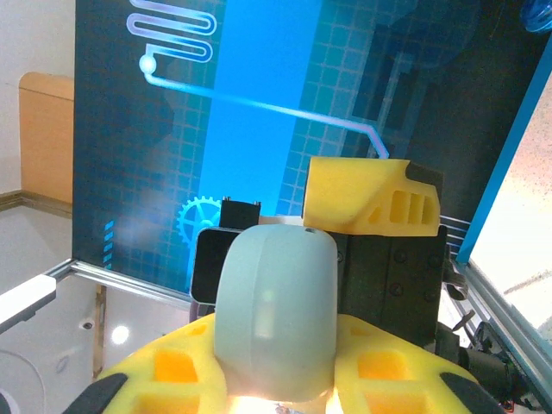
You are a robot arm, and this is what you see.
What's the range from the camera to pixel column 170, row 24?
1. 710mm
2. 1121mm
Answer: 1
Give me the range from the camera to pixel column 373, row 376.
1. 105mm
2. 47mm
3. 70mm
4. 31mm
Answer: 3
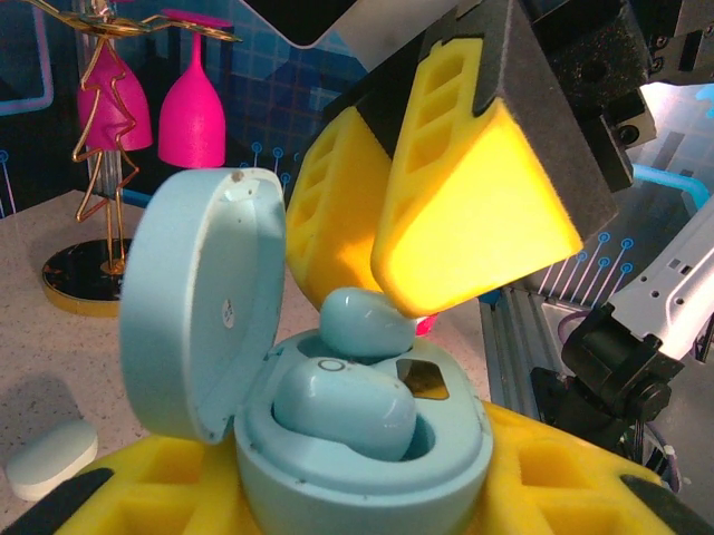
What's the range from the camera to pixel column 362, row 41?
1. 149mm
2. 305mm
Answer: 1
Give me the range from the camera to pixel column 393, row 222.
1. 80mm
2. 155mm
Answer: 1
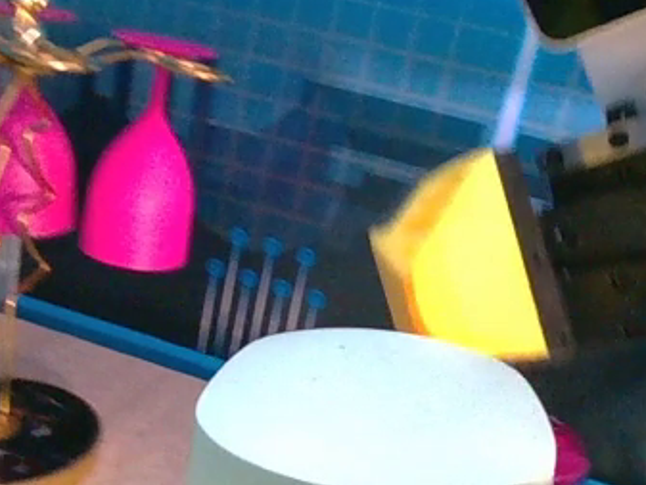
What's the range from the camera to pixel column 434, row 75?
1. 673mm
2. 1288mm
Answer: 1
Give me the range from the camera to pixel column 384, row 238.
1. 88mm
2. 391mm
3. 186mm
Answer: 3
